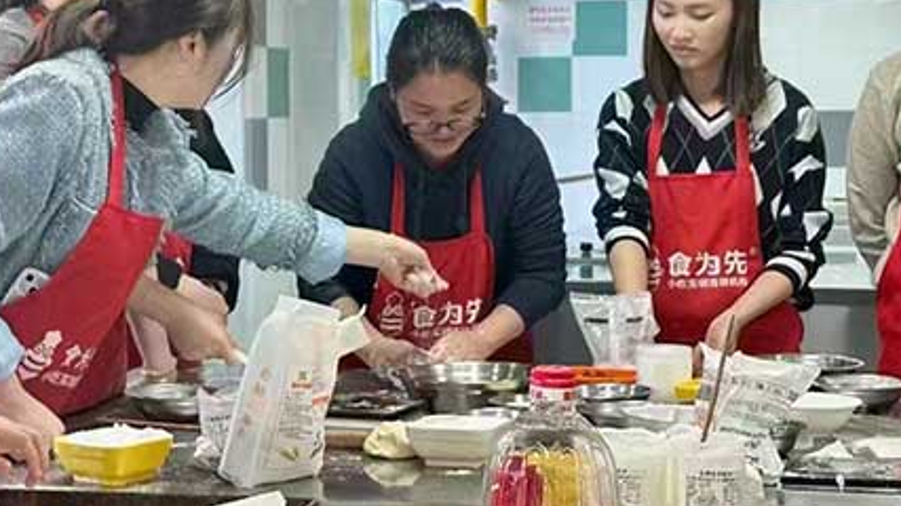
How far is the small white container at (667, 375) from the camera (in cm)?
220.5
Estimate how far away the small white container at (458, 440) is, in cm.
189.6
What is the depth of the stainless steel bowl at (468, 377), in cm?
228.1
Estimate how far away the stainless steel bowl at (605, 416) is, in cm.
199.4
